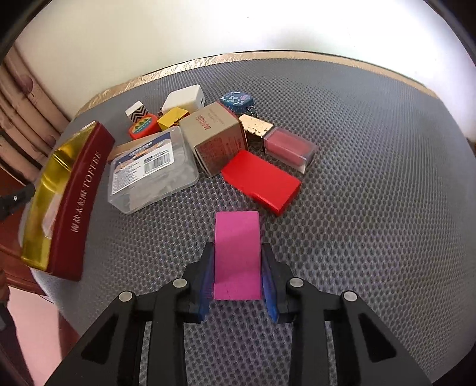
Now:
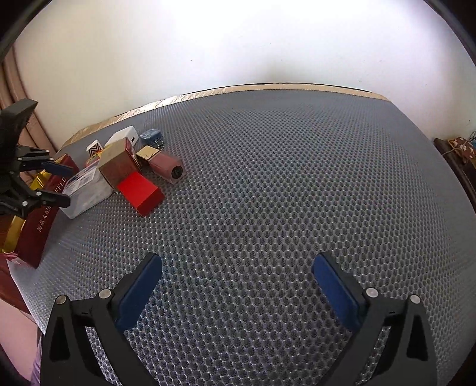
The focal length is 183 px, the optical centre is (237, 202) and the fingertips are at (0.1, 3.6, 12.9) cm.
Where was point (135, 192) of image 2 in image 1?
[260, 183]
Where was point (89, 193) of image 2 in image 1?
[161, 179]
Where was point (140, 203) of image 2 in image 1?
[284, 201]
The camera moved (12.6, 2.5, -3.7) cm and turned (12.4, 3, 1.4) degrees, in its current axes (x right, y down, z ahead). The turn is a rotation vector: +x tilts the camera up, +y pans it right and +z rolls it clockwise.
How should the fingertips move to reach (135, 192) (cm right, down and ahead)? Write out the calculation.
In image 1: (260, 183)
Lens distortion: too large to triangulate
Depth by eye ≈ 17.7 cm
Right of the camera ≈ -11.2 cm
Down from the camera ≈ -1.1 cm
From the fingertips = (right, down, depth) - fingertips = (-11.2, -1.1, 17.7) - (0.1, 3.6, 12.9) = (-11.3, -4.7, 4.8) cm
Between the fingers? no
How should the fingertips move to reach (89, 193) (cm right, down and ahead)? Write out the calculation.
In image 1: (161, 179)
Lens distortion: too large to triangulate
Depth by eye ≈ 19.5 cm
Right of the camera ≈ -21.1 cm
Down from the camera ≈ -1.3 cm
From the fingertips = (right, down, depth) - fingertips = (-21.1, -1.3, 19.5) - (0.1, 3.6, 12.9) = (-21.2, -4.9, 6.6) cm
Between the fingers? no
